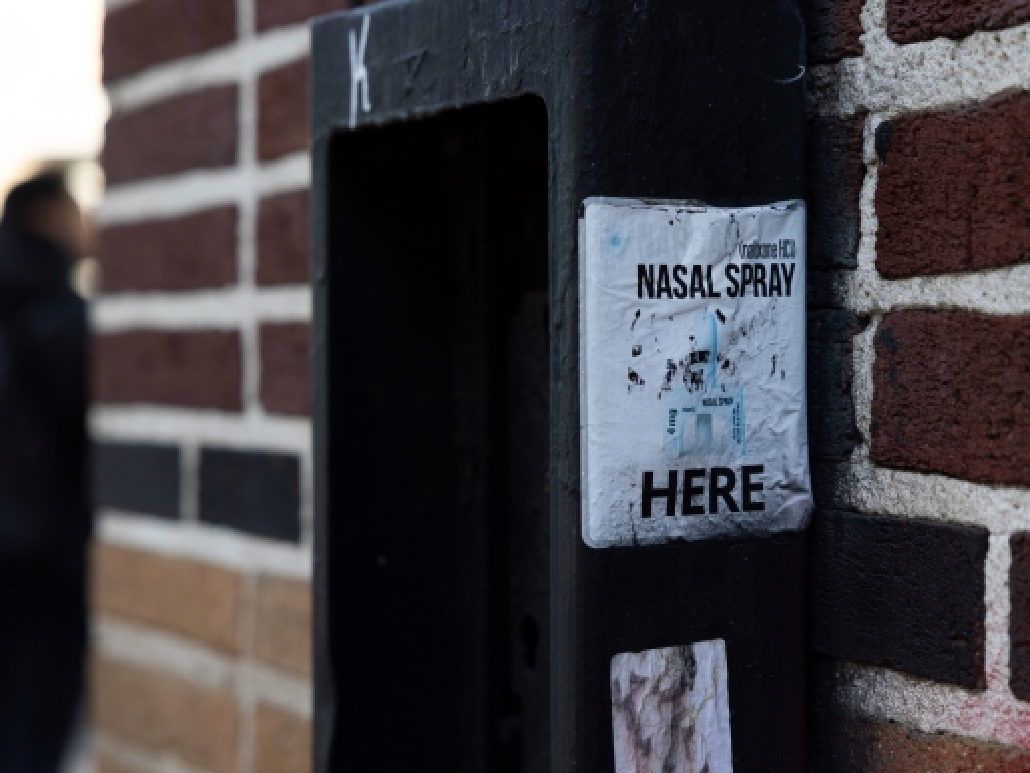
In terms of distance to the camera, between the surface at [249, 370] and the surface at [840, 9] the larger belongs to the surface at [249, 370].
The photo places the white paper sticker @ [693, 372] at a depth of 104.3 centimeters.
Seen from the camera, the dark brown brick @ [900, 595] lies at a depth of 106.5 centimeters.
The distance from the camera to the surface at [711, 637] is 104.9 centimeters.
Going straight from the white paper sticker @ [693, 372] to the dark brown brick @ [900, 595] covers 14.6 centimeters.
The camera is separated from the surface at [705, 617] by 104.7 centimeters.
